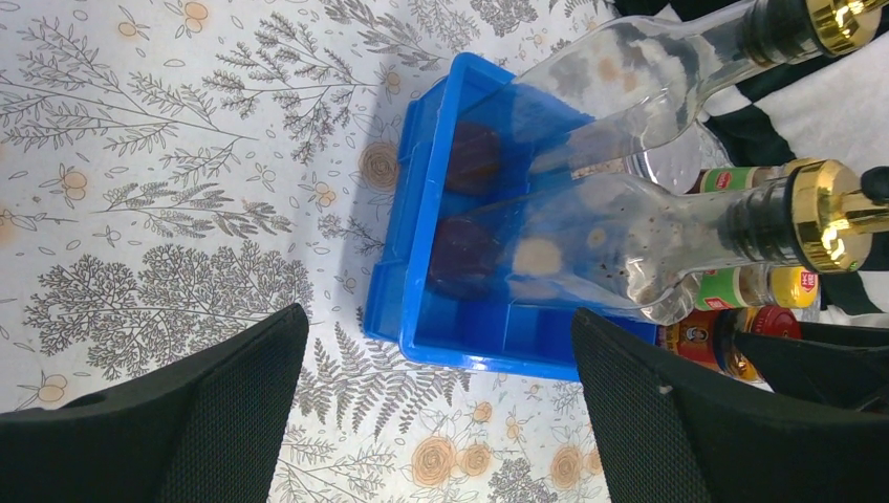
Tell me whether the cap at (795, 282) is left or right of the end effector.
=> Right
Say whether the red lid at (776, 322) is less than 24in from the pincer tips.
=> Yes
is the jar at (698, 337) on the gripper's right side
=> Yes
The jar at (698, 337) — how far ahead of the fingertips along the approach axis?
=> 4.4in
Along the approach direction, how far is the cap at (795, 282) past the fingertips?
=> 3.0in
